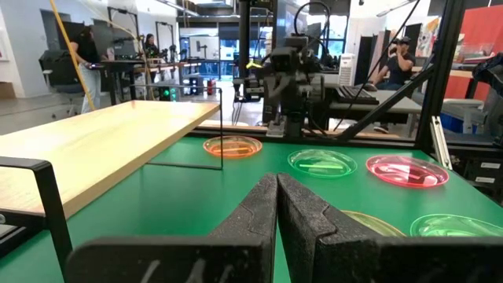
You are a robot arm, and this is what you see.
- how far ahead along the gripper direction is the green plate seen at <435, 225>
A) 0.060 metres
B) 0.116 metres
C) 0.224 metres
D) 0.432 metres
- C) 0.224 metres
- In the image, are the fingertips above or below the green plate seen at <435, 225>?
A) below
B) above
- B) above
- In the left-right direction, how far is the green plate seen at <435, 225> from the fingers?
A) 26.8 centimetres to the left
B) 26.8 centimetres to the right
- B) 26.8 centimetres to the right
